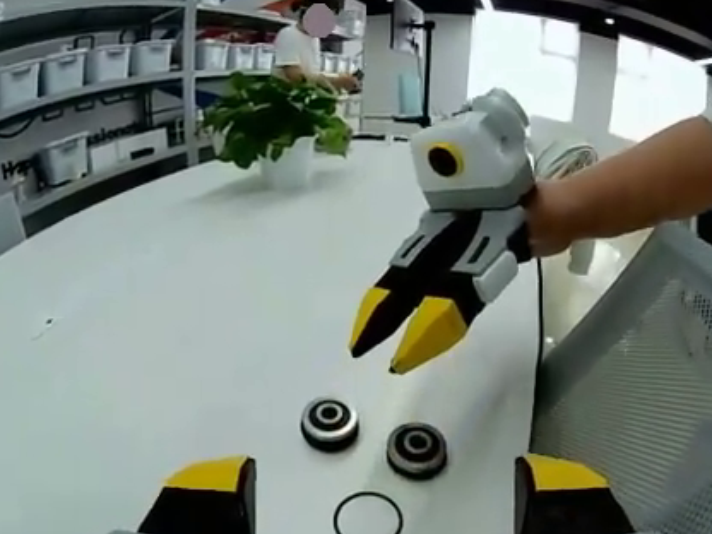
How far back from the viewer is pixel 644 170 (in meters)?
0.23

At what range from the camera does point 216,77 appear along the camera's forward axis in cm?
258.9

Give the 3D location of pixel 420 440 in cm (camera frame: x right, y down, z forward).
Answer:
(4.2, 12.0, 22.8)

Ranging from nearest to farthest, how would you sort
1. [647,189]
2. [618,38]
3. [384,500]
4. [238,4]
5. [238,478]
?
[238,478] → [384,500] → [647,189] → [238,4] → [618,38]

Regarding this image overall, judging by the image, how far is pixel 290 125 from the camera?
789 millimetres

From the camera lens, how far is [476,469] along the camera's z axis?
0.22 m

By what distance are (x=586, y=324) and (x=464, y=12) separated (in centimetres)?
575.5

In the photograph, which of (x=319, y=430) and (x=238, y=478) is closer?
(x=238, y=478)

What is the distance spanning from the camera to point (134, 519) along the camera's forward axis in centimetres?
17.5

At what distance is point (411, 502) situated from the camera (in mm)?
202

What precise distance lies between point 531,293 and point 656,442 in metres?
0.30

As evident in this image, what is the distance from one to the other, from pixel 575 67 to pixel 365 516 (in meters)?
5.73

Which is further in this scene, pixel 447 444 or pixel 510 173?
pixel 447 444

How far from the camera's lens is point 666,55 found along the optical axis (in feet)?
10.16

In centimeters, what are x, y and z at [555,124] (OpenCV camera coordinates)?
(277.6, -212.9, 435.3)

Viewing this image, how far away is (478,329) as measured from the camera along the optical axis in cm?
37.0

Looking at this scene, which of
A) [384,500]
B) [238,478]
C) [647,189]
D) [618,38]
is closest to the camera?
[238,478]

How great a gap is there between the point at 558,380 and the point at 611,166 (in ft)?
0.68

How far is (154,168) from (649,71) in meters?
6.13

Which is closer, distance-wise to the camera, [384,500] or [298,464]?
[384,500]

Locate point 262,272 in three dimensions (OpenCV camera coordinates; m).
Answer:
(-0.130, 0.007, 0.493)

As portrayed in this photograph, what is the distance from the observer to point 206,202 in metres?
0.81

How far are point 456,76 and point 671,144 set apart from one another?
17.430 feet
